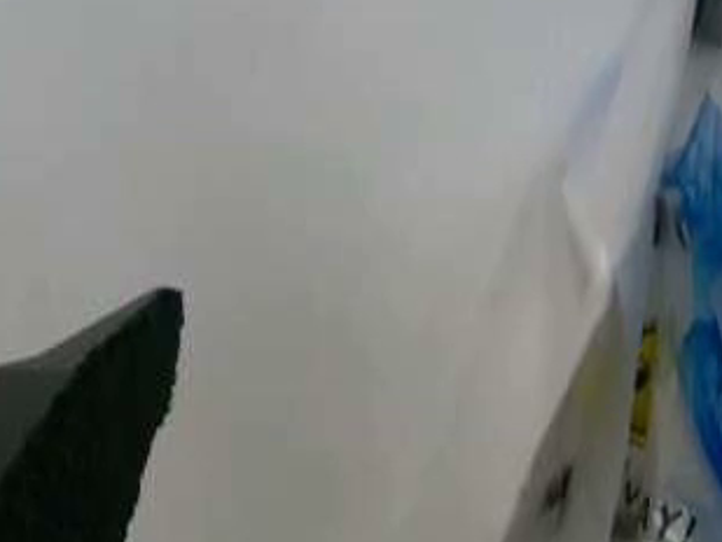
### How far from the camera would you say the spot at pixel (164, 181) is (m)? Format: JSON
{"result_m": 0.449}

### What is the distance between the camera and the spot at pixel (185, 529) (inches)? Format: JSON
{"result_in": 18.7}

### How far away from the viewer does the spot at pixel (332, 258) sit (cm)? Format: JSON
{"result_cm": 45.7}

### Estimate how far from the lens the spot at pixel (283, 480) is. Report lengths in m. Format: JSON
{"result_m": 0.474}

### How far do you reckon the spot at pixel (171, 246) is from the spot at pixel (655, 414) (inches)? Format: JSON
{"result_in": 12.1}

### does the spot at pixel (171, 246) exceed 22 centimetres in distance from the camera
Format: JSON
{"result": true}

